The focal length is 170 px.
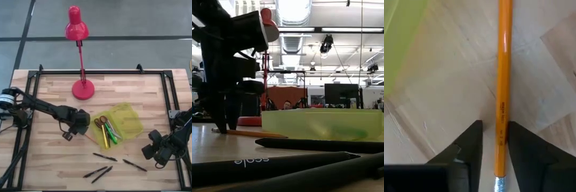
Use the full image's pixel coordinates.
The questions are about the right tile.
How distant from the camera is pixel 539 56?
0.225 feet

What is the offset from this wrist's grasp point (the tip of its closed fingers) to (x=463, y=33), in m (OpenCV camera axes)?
(-0.017, -0.046, -0.037)

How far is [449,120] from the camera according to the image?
79mm

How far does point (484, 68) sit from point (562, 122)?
0.135 ft

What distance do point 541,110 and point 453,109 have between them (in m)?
0.04

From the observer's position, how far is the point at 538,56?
0.226 ft

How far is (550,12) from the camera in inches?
2.54

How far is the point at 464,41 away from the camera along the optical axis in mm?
72

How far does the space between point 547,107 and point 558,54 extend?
0.85 inches

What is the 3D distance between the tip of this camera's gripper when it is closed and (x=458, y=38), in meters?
0.06

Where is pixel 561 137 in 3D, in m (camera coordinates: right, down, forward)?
(0.036, 0.018, 0.075)

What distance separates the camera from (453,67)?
7.5cm

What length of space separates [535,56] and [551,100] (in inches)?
0.75

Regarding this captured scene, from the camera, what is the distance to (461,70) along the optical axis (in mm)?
75

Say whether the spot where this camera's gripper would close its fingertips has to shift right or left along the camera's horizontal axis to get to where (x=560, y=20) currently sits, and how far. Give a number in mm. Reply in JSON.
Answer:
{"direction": "right", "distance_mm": 20}

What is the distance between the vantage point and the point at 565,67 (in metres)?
0.07

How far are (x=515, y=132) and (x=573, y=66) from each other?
3.5 cm

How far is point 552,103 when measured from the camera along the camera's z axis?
7.2 cm

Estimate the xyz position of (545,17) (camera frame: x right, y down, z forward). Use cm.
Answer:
(2.5, -3.0, 6.5)

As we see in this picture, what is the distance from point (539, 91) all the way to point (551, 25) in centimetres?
2.6

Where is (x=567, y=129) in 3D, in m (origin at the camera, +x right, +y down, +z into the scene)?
(0.038, 0.014, 0.074)
